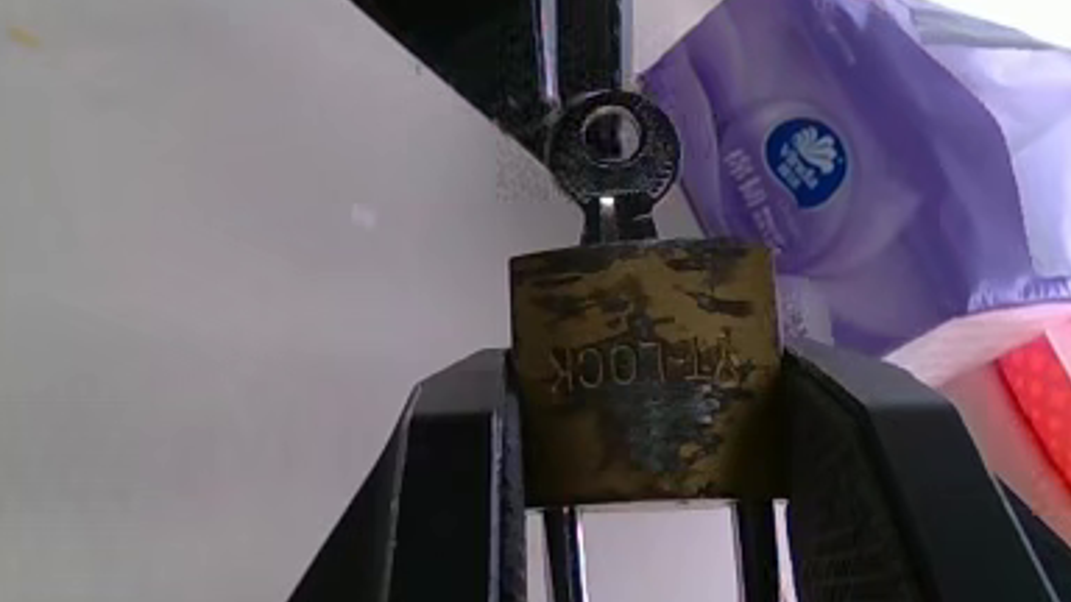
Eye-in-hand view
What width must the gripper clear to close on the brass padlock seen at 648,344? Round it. 2 centimeters
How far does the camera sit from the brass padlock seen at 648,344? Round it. 9 centimeters
